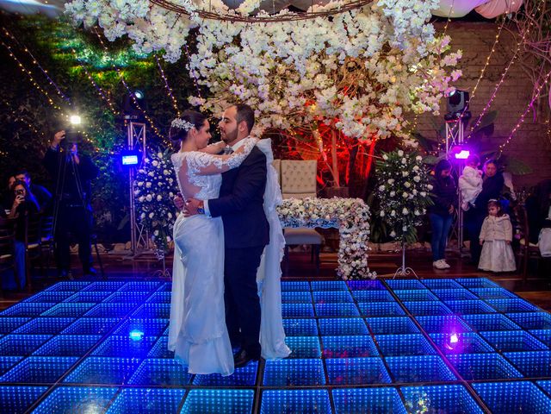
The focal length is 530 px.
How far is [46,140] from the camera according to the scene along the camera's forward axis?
9.08 m

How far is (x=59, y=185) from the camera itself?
6414 mm

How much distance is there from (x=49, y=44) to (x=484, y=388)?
28.2 feet

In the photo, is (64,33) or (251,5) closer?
(251,5)

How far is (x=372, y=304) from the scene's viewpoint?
201 inches

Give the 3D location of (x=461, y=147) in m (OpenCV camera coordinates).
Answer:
(3.00, -0.95, 8.48)

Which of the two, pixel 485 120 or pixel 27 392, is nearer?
pixel 27 392

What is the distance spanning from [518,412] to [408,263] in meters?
4.78

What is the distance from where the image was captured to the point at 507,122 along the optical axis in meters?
9.88

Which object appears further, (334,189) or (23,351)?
(334,189)

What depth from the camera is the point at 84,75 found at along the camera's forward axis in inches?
363

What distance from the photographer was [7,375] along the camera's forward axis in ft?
11.6

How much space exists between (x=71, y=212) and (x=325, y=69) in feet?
13.6

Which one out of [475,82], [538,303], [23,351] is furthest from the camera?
[475,82]

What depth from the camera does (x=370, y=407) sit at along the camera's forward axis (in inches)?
123

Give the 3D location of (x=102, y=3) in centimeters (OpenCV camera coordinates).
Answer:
(-132, -155, 403)

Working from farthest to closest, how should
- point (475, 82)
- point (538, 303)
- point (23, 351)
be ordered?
point (475, 82)
point (538, 303)
point (23, 351)

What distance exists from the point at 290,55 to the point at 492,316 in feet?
12.8

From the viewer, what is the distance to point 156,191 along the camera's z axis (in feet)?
21.1

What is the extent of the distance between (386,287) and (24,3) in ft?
16.8

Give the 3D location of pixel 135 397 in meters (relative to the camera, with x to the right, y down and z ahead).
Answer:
(-0.86, 1.17, 3.24)

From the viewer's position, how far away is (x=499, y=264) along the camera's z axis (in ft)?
23.2

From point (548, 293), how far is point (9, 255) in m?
6.13
